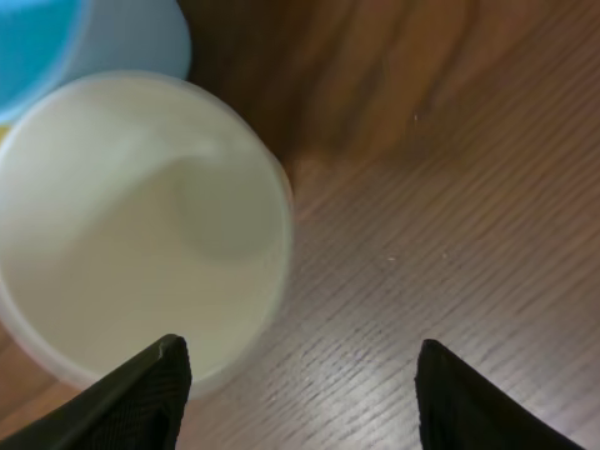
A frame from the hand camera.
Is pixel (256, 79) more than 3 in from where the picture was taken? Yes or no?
yes
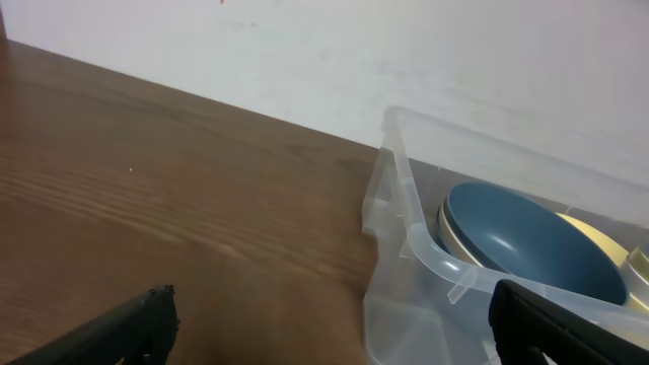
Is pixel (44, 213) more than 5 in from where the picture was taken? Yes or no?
yes
